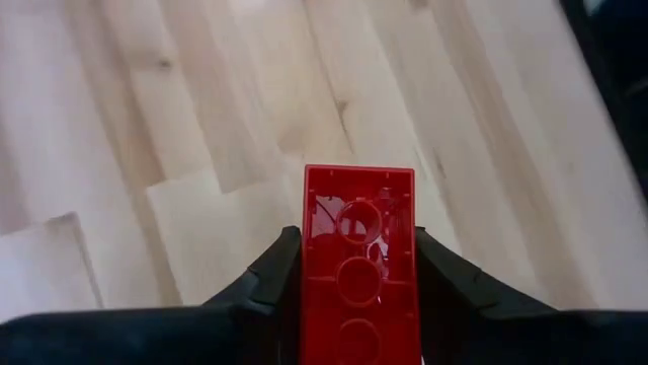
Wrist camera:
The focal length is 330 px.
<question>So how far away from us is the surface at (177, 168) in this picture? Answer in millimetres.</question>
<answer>210 mm</answer>
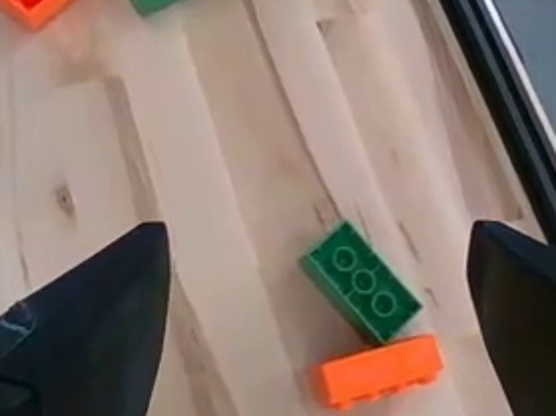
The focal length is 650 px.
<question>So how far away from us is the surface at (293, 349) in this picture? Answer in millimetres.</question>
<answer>362 mm</answer>
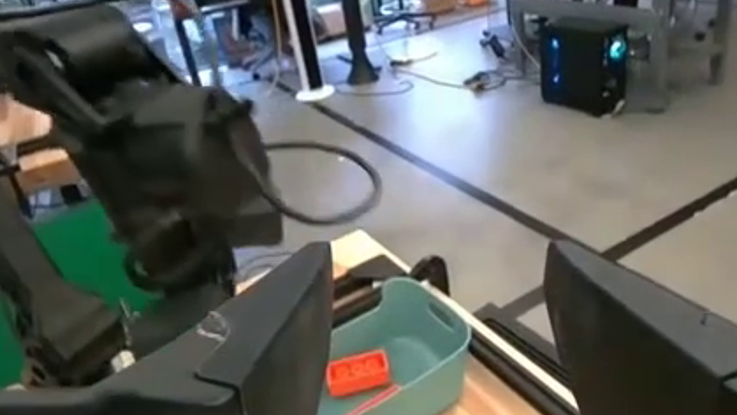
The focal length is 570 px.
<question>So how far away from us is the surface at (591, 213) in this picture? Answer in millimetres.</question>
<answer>2354 mm</answer>
